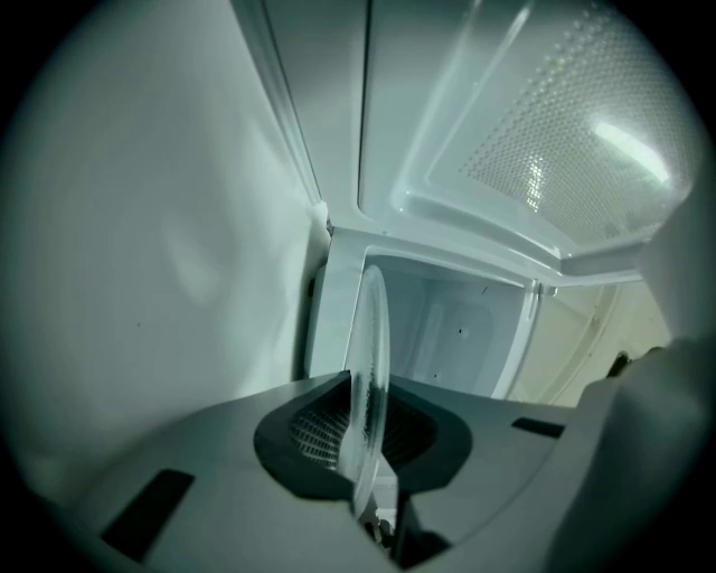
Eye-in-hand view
How far off is pixel (319, 373) from whoever took this picture? Answer in cm. No need to be exact.
Roughly 13 centimetres.
Please report the distance between the lens and pixel (425, 325). Answer in cm. No need to be exact.
Somewhere near 36 centimetres.
Where along the depth axis is pixel (489, 153), counting from the camera? Answer in cm. No need to be exact.
Estimated at 4 centimetres.
How much is the distance from pixel (333, 206) to pixel (425, 325)? Answer in cm. No need to be exact.
Around 35 centimetres, point to point.
